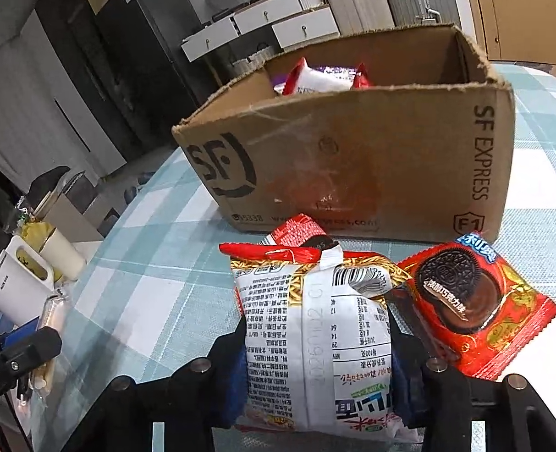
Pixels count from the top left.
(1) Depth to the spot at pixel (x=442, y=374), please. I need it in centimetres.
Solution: 6.2
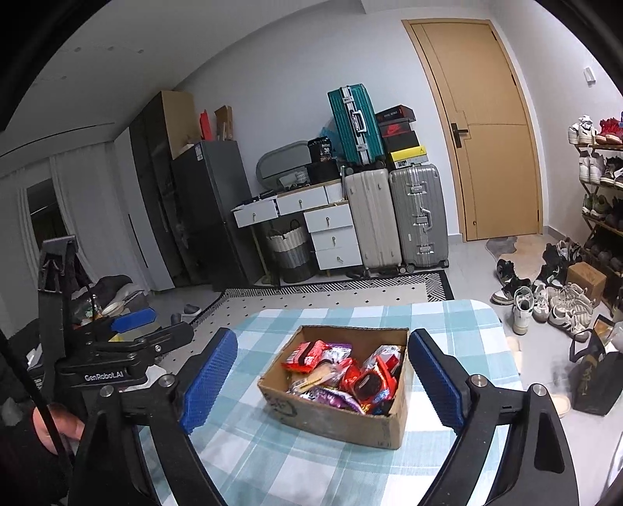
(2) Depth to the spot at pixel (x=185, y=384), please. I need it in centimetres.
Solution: 7.5
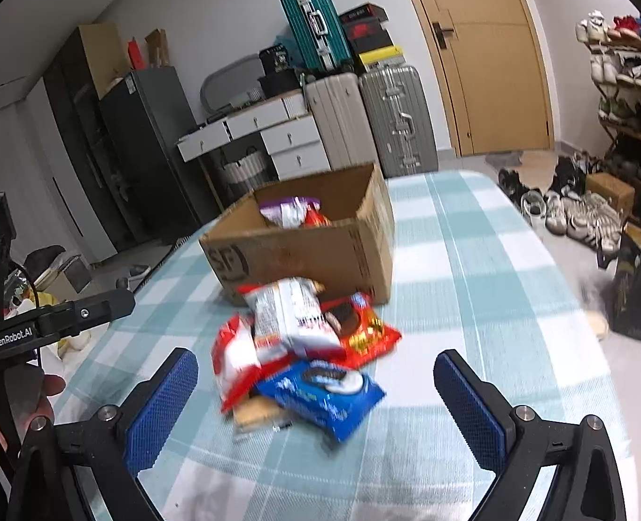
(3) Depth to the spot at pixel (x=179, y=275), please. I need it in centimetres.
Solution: 51.9
